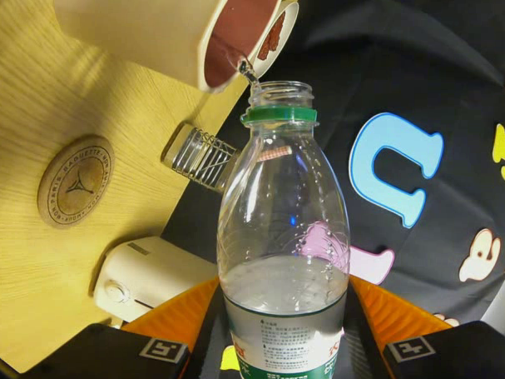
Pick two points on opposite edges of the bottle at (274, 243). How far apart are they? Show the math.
Actual size ≈ 5.6 cm
Edges: (217, 243), (349, 243)
Apparent size = 349 - 217 = 132 px
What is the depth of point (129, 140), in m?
0.26
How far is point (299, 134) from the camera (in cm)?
11.3
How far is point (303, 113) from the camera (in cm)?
11.0
